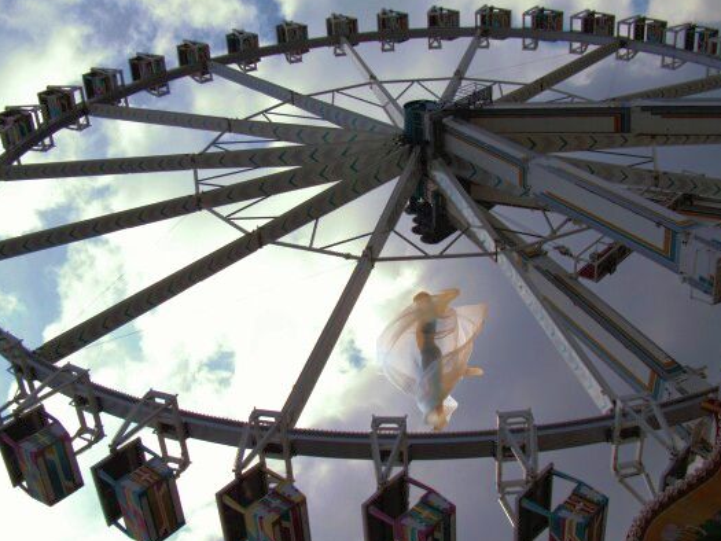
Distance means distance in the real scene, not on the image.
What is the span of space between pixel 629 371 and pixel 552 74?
693 inches

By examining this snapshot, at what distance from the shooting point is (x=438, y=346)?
69.6 feet

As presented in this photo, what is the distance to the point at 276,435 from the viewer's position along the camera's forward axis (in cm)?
1538

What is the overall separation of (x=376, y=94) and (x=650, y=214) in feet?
58.5

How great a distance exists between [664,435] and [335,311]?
26.1 feet

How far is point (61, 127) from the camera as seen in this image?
32047mm

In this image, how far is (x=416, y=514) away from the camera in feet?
45.5

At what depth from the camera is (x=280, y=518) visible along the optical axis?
14.0 metres

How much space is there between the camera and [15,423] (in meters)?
16.3

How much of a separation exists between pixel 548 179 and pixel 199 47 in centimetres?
2396

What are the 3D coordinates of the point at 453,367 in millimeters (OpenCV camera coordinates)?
(2613, 2702, 20833)

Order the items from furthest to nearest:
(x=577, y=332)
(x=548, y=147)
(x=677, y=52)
(x=677, y=52) → (x=548, y=147) → (x=577, y=332)

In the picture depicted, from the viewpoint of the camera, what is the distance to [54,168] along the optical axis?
26512 mm

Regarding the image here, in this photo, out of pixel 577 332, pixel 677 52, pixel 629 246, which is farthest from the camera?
pixel 677 52

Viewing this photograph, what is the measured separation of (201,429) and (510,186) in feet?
39.9

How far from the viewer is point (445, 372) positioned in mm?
20651

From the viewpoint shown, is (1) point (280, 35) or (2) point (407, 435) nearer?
(2) point (407, 435)

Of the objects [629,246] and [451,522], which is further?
[629,246]

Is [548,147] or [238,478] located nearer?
[238,478]

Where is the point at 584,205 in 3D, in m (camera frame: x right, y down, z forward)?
(5.24, -1.53, 17.30)

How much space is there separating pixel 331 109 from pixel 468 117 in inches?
239

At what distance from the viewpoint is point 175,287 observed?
21670 mm

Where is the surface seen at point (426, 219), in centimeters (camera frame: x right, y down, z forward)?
(238, -186, 2677)
